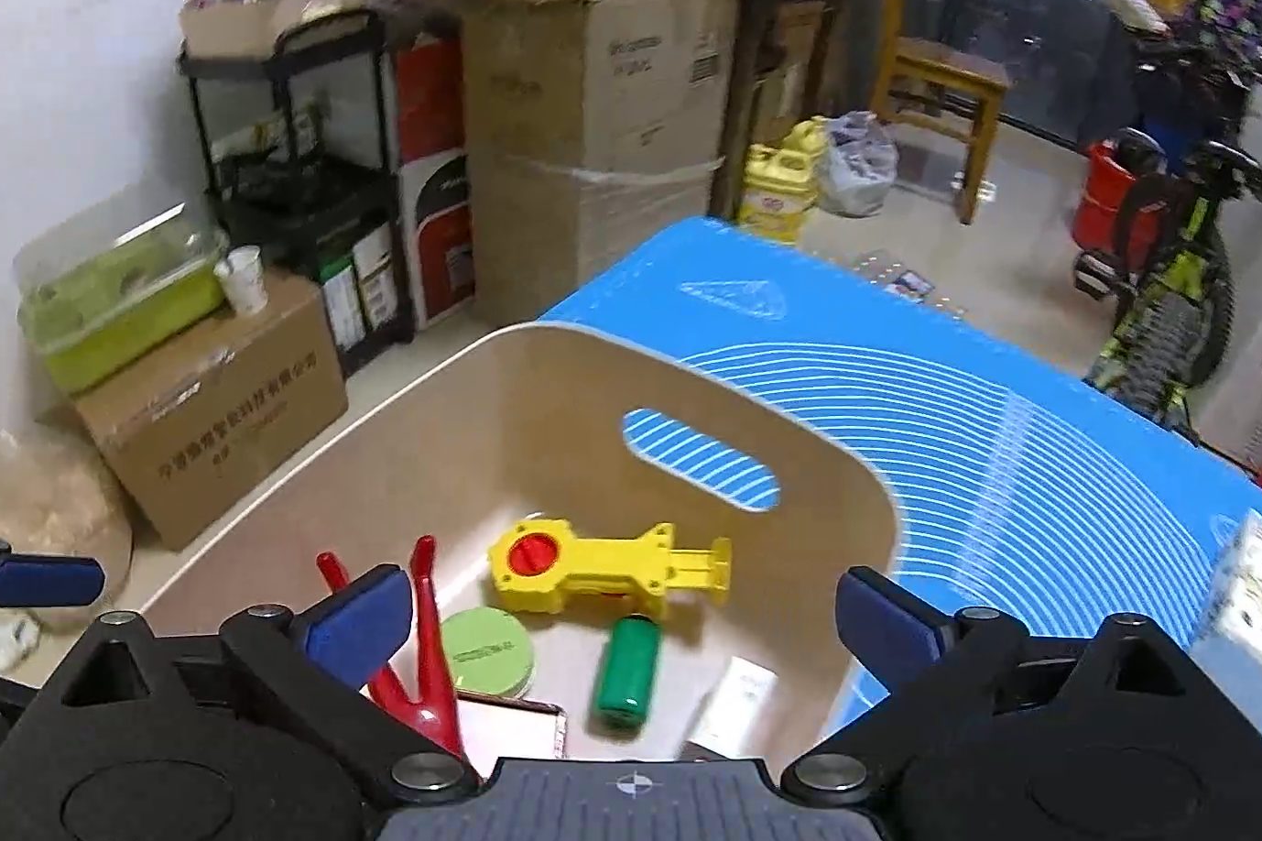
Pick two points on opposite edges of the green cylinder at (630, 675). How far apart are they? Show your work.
True size ≈ 2.5 cm
Edges: (598, 670), (654, 680)
Size in the image = √((654 − 598)² + (680 − 670)²) = 57 px
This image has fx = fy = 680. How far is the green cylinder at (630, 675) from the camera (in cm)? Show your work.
Depth = focal length × true size ÷ size in the image = 680 × 2.5 ÷ 57 = 29.8 cm
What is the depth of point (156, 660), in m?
0.069
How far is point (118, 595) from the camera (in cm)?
74.7
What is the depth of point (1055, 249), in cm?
172.6
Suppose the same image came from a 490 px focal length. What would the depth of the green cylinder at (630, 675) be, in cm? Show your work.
Depth = focal length × true size ÷ size in the image = 490 × 2.5 ÷ 57 = 21.5 cm
